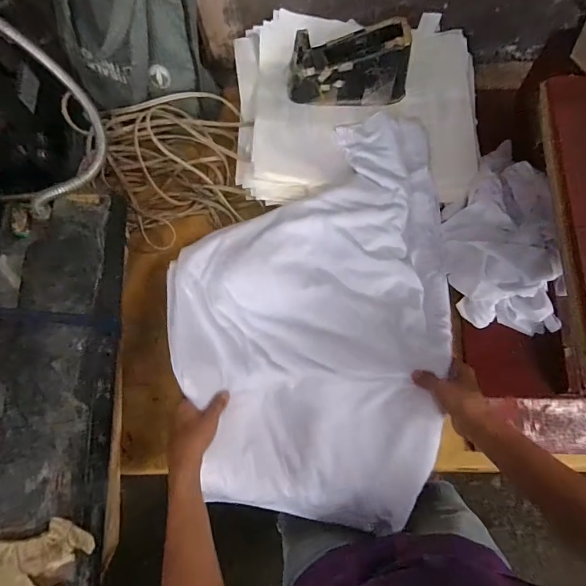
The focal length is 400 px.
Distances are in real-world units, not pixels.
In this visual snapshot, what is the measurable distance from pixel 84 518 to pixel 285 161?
0.58 meters

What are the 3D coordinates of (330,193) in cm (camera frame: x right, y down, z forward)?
(6.1, -15.7, 64.5)

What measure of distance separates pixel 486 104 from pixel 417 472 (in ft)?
2.25

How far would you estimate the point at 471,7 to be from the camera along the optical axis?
0.74 meters

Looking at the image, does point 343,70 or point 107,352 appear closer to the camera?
point 107,352

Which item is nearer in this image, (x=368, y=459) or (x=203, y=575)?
(x=203, y=575)

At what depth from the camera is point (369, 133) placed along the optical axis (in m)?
0.69

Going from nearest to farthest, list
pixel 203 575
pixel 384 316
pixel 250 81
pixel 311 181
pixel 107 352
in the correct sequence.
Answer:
pixel 203 575, pixel 107 352, pixel 384 316, pixel 311 181, pixel 250 81

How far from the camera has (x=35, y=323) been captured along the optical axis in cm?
51.7

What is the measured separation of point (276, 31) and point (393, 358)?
628 millimetres

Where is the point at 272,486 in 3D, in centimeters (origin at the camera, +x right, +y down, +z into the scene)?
(-3.0, 29.6, 60.0)

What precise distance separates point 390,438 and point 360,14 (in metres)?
0.75

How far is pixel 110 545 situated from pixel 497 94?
0.96m

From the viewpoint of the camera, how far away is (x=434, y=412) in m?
0.56

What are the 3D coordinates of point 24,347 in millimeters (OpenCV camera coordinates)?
(-341, 71, 512)

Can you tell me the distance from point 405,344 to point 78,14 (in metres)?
0.70

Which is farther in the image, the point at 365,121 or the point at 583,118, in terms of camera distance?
the point at 365,121

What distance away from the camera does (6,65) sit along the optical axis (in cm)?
57.3

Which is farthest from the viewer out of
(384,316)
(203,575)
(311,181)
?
(311,181)

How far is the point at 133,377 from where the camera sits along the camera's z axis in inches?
26.86

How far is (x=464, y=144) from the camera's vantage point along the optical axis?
27.35 inches

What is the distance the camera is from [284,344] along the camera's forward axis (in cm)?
62.8

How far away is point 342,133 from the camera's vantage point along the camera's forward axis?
706mm
